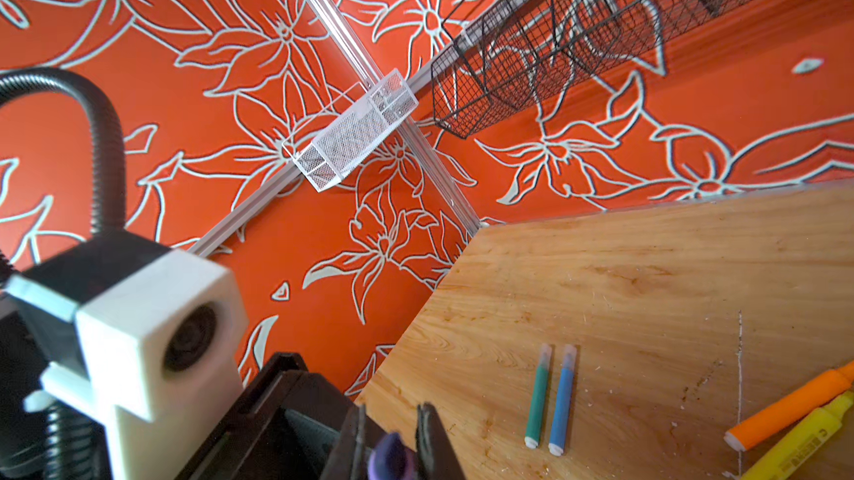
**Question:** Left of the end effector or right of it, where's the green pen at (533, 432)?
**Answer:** right

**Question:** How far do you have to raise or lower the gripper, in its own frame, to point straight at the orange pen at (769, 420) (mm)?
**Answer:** down by 167 mm

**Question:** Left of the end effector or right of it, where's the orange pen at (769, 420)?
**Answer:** right

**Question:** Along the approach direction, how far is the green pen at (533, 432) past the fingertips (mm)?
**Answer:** 191 mm

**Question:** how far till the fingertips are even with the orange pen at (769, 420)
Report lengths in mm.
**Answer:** 116 mm

